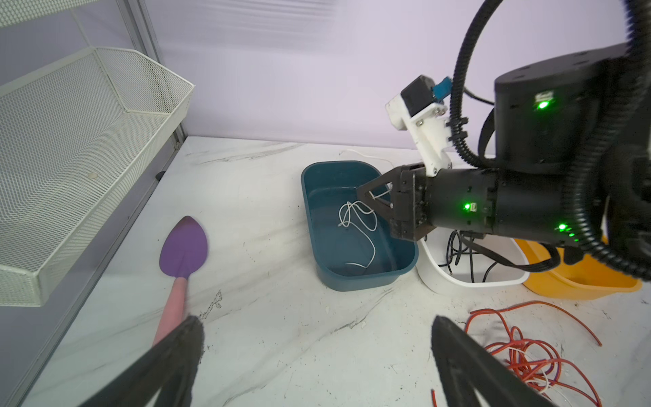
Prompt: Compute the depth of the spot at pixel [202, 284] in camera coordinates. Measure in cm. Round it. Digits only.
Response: 35

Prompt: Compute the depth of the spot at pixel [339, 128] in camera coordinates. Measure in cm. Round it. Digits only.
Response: 63

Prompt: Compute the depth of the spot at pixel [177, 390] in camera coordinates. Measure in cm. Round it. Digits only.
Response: 8

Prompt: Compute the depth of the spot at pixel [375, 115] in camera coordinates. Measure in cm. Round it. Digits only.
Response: 61

